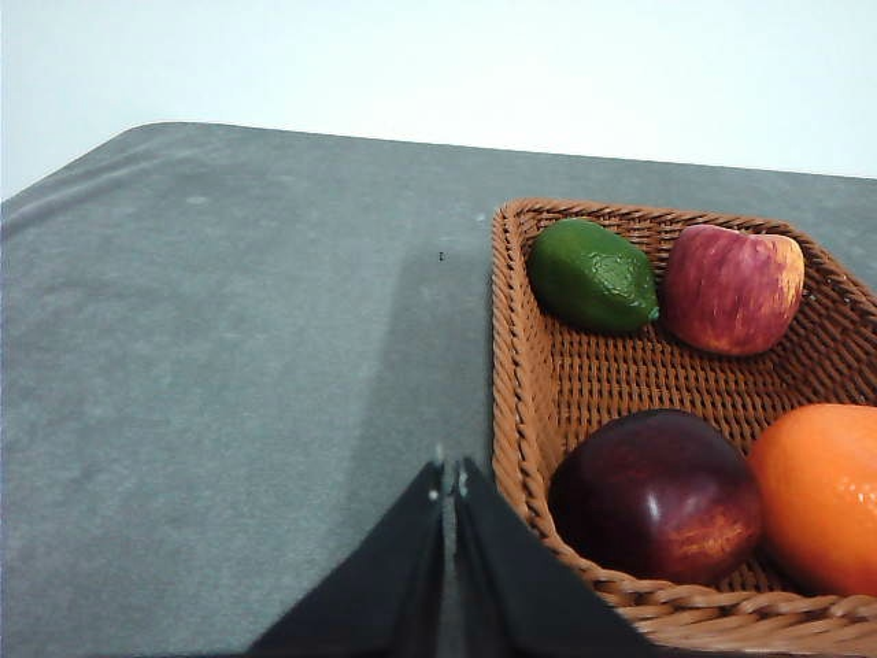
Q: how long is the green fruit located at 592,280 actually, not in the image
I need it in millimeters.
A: 81
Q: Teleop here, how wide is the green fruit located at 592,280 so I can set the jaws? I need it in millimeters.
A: 58
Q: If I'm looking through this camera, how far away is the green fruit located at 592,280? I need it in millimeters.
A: 346
